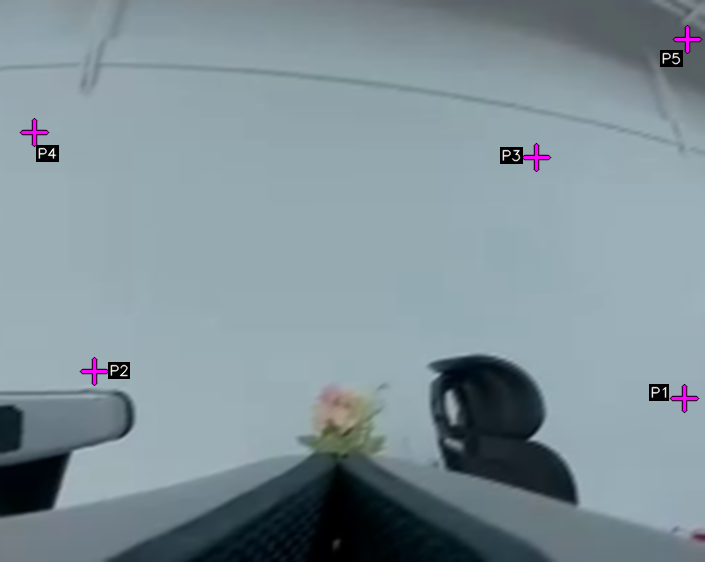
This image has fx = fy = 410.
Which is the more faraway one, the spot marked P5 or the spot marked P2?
spot marked P5
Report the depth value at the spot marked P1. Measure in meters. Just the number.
1.35
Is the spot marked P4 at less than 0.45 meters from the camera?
No
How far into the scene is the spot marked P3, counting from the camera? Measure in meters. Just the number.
1.48
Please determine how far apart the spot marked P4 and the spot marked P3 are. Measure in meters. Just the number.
1.78
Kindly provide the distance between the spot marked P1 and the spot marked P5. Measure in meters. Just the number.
2.53
